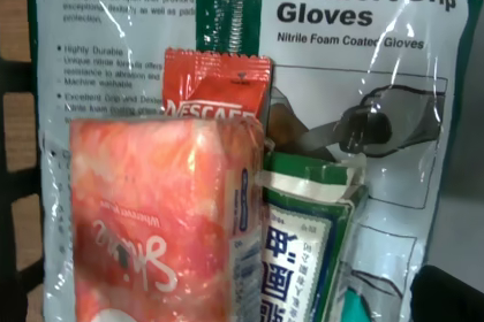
Input: What planar nudge makes the fingers point straight at the red Nescafe sachet @ (214, 85) in centimetres? Use a full sentence.
Output: The horizontal and vertical correction to target the red Nescafe sachet @ (214, 85) is 0.1 centimeters to the left and 4.0 centimeters up.
Input: remaining fingertip advance to the red Nescafe sachet @ (214, 85) in centimetres? Use a full sentence.
Output: Counting only the direction the gripper points, the red Nescafe sachet @ (214, 85) is ahead of the jaw tips by 4.5 centimeters.
